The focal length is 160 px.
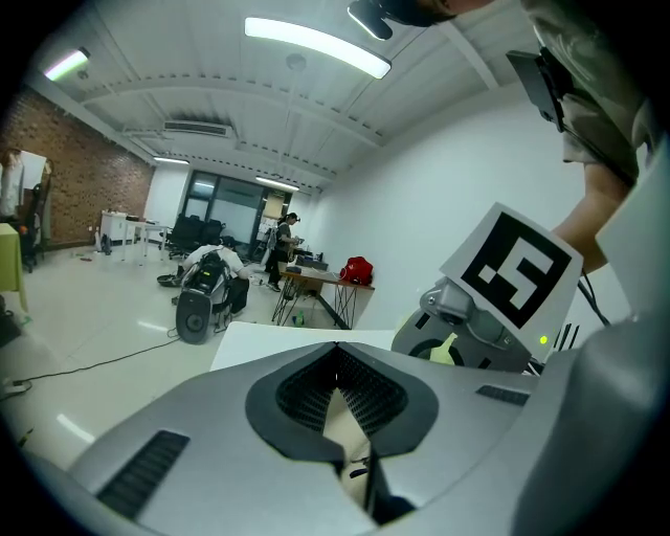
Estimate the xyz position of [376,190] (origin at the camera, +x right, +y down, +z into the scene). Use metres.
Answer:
(0.577, -1.064, 2.030)

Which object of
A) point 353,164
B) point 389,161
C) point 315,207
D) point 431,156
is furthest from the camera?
point 315,207

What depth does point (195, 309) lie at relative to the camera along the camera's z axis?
1.08 metres

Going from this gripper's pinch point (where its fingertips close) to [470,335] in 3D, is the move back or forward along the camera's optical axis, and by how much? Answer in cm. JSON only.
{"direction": "back", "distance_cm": 1.9}

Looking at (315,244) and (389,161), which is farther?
(315,244)

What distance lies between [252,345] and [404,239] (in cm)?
148.8

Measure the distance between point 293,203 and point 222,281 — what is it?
3.76 meters

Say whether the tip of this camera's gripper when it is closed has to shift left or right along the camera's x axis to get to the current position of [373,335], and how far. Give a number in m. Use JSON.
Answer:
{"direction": "right", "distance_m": 0.122}

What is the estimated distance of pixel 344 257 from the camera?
246.9cm

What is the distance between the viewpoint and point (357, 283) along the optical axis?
167.7 cm

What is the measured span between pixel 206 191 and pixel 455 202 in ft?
18.87

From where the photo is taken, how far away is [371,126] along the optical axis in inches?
72.66

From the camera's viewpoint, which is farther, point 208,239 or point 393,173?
point 208,239

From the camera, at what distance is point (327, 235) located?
3.42m

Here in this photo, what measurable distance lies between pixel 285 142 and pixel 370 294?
10.806ft

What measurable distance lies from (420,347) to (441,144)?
1854 millimetres

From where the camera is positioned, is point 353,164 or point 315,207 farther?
point 315,207

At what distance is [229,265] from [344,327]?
156.6 cm

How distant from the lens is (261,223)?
13.774ft

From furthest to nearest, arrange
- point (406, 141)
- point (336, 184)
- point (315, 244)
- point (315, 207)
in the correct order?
point (315, 207) > point (315, 244) > point (336, 184) > point (406, 141)

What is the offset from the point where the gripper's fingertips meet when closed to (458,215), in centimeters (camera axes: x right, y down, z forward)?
(90.9, -43.7, 86.3)

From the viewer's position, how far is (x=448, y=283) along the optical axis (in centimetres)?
9.8

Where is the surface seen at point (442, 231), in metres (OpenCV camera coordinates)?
(0.840, -0.272, 1.084)

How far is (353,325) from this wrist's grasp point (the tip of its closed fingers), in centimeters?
192.3

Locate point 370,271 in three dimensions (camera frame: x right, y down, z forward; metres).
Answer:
(0.389, 0.055, 1.710)

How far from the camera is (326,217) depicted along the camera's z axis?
12.235 ft

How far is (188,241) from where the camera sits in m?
3.53
